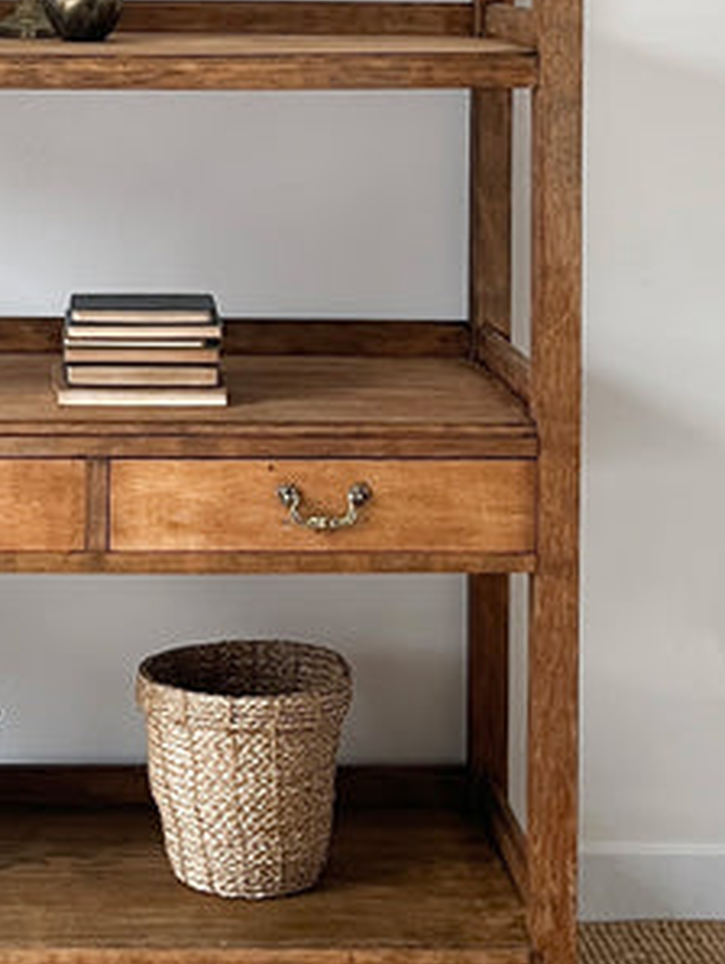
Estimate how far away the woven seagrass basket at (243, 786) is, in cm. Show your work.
Opposite edges: (243, 640), (243, 900)
True size ≈ 29.6 cm
Size in pixels = 900 - 640 = 260 px
Focal length ≈ 2360 px
Distance from the camera = focal length × true size / size in pixels = 2360 × 29.6 / 260 = 268.7 cm
